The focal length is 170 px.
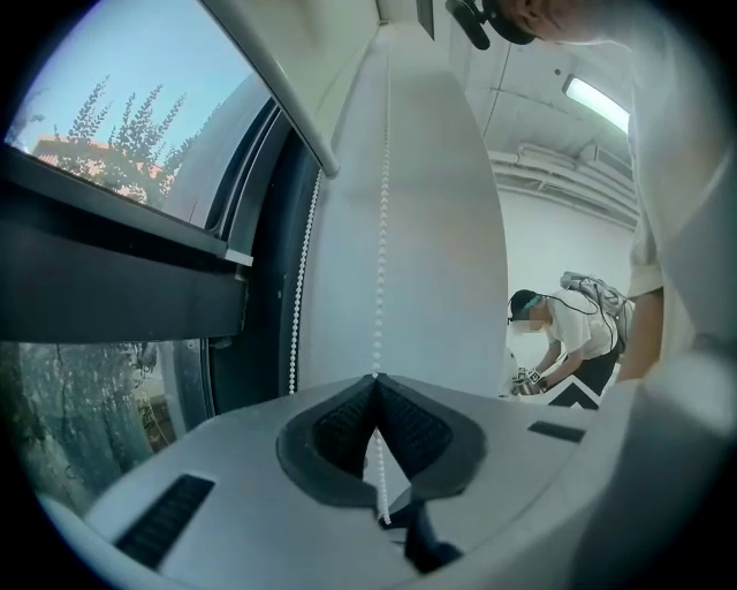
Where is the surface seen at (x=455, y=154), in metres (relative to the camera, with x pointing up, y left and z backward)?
(0.176, -0.108, -0.174)

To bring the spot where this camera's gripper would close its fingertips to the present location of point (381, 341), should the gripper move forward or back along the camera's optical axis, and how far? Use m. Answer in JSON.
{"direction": "forward", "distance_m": 0.065}

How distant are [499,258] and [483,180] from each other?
99 mm

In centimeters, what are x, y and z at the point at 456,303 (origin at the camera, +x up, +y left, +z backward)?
(-1.1, -8.6, -16.2)

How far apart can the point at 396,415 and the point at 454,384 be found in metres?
0.106

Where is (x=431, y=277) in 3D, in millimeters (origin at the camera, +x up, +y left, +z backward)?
(16, -62, -169)

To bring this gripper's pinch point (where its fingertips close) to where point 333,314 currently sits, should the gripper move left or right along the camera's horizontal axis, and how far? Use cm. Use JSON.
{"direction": "left", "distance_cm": 4.8}

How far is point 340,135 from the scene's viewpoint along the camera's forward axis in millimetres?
216

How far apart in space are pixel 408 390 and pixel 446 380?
0.098 metres

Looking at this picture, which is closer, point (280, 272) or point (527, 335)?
point (280, 272)

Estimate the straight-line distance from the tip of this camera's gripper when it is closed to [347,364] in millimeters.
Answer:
81

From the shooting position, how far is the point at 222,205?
13.9 centimetres

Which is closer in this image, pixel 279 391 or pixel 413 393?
pixel 413 393

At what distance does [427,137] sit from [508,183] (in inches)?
83.91

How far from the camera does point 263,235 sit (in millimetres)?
176

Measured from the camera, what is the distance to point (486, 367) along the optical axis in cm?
15.0

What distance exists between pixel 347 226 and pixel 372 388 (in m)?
0.170

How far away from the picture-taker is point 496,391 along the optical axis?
5.67 inches

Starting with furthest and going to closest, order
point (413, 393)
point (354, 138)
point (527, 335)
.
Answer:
point (527, 335)
point (354, 138)
point (413, 393)

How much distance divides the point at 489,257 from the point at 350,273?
0.491 feet

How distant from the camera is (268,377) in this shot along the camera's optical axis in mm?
161

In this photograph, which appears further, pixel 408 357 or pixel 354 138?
pixel 354 138

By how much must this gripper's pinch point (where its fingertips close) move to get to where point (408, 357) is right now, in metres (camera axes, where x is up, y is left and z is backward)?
(-0.012, -0.030, -0.057)

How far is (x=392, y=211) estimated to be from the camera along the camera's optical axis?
184mm

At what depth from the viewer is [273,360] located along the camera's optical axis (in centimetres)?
16.1

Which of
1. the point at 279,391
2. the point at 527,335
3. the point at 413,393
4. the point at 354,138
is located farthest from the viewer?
the point at 527,335

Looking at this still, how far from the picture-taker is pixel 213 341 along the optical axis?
0.498ft
